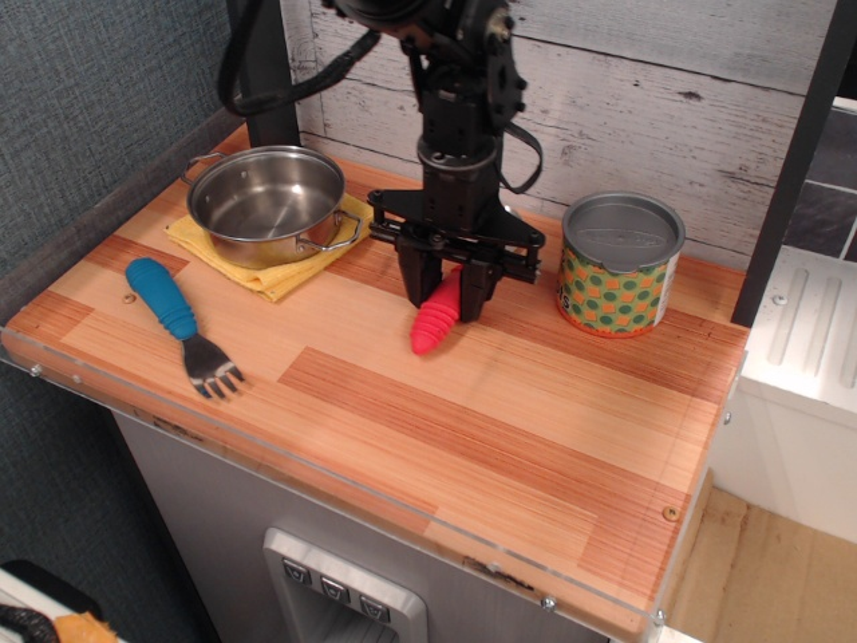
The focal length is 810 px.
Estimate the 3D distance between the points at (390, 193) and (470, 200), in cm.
5.9
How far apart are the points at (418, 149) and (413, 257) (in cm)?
7.0
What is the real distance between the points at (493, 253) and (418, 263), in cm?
4.4
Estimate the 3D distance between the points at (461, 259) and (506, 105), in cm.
9.8
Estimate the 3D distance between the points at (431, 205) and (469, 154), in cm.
4.3
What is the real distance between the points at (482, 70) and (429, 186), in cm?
7.7
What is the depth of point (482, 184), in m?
0.42
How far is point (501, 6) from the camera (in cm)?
35.0
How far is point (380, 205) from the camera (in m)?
0.45
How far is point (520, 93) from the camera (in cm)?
40.0
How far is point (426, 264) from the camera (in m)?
0.47
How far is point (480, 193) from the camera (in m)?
0.42
